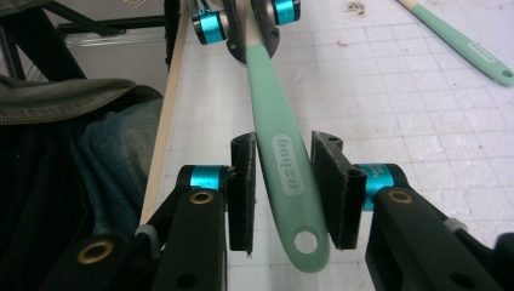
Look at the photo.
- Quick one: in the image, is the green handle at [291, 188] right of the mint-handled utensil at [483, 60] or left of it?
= left
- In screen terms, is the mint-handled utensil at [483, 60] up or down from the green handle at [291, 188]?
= up
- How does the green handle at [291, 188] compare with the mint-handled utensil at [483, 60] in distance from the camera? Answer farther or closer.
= closer
